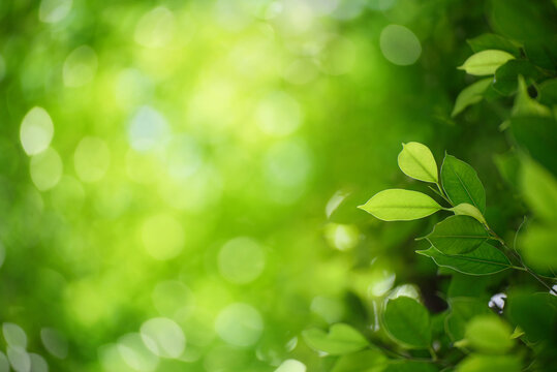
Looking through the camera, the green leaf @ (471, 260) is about 34 cm away.
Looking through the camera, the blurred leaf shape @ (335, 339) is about 39 cm away.
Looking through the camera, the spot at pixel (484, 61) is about 41 cm away.
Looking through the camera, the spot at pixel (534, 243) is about 24 cm away.
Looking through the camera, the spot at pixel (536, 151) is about 27 cm away.
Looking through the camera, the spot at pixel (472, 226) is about 33 cm away.
